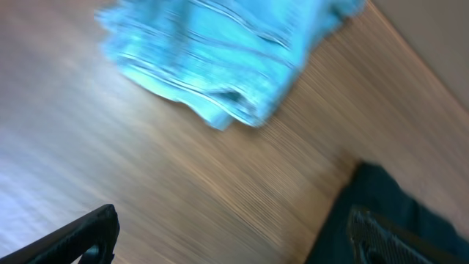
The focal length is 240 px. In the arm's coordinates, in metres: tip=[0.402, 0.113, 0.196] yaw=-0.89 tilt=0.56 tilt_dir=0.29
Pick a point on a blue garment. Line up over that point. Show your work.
Blue garment: at (214, 52)
Spot straight below the gripper: (195, 168)
Gap right in the picture ≈ 0.017 m
Gap up in the picture ≈ 0.137 m
Picture right, in the arm's axes = (cos(yaw), sin(yaw)) = (cos(-0.89), sin(-0.89)) = (0.629, -0.777)
Picture up, in the arm's axes = (-sin(yaw), cos(yaw)) = (0.777, 0.629)
Move = gap right × picture right + gap up × picture up = 0.017 × (0.629, -0.777) + 0.137 × (0.777, 0.629) = (0.117, 0.073) m
Goal = tip + move = (0.402, 0.113) + (0.117, 0.073) = (0.519, 0.186) m
Length of the move = √(0.117² + 0.073²) = 0.138 m
Lined up before moving (within 0.02 m)? 0.138 ≥ 0.02, so no
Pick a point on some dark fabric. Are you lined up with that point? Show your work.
Dark fabric: at (374, 191)
Spot straight below the gripper: (195, 168)
Gap right in the picture ≈ 0.269 m
Gap up in the picture ≈ -0.039 m
Picture right, in the arm's axes = (cos(yaw), sin(yaw)) = (cos(-0.89), sin(-0.89)) = (0.629, -0.777)
Picture up, in the arm's axes = (-sin(yaw), cos(yaw)) = (0.777, 0.629)
Move = gap right × picture right + gap up × picture up = 0.269 × (0.629, -0.777) + (-0.039) × (0.777, 0.629) = (0.139, -0.234) m
Goal = tip + move = (0.402, 0.113) + (0.139, -0.234) = (0.541, -0.121) m
Length of the move = √(0.139² + (-0.234)²) = 0.272 m
Lined up (within 0.02 m)? 0.272 ≥ 0.02, so no
